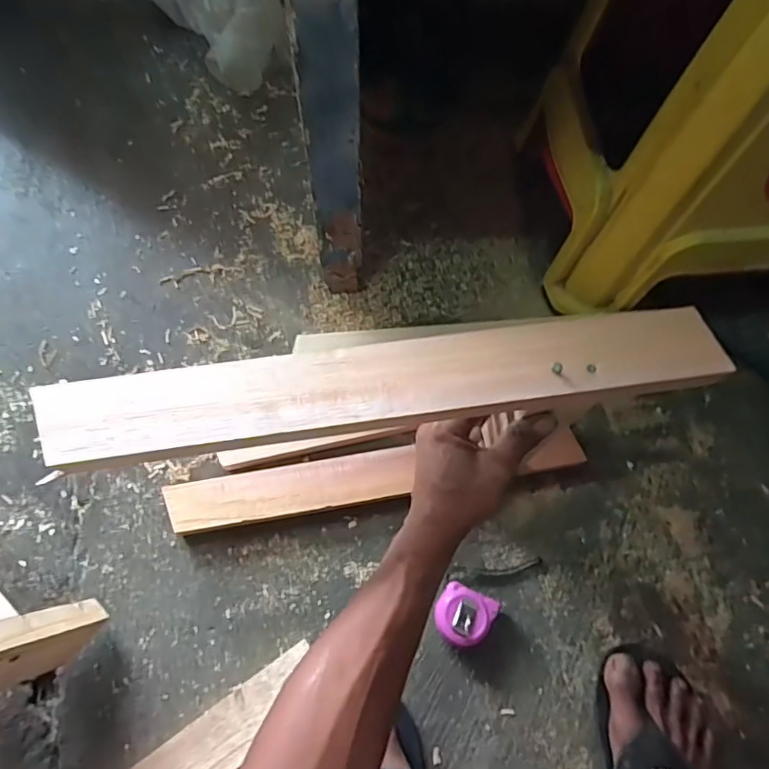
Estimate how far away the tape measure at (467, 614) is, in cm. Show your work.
Edges: (435, 603), (489, 631)
True span ≈ 6.5 cm
Span in the image = √((489 - 435)² + (631 - 603)²) = 61 px
Focal length ≈ 540 px
Depth = focal length × true span / span in the image = 540 × 6.5 / 61 = 57.5 cm
